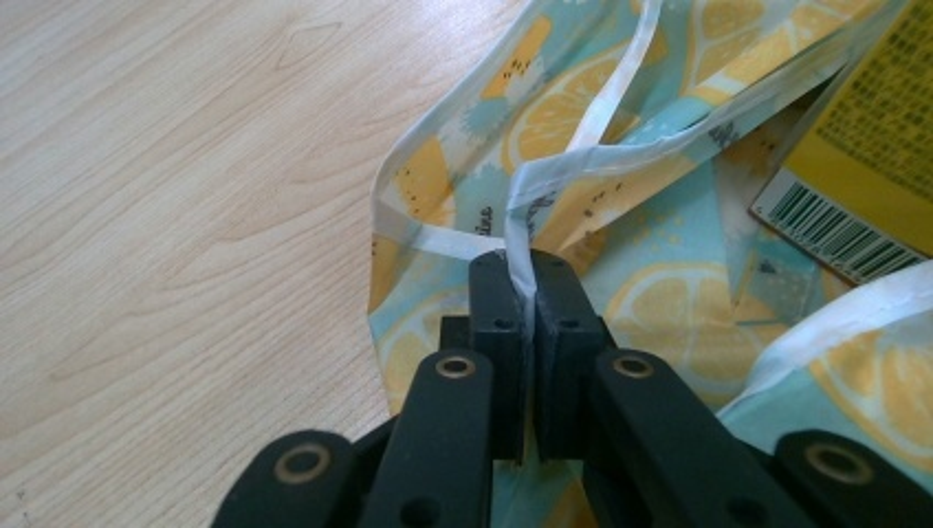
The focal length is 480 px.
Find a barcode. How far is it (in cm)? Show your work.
Location: (841, 232)
Edges: (825, 262), (852, 217)
Span in pixels = √((852 − 825)² + (262 − 217)²) = 52 px
True span ≈ 1.1 cm
Depth = focal length × true span / span in pixels = 480 × 1.1 / 52 = 10.2 cm
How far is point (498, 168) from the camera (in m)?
0.142
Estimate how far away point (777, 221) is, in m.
0.120
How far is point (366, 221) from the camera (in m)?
0.148
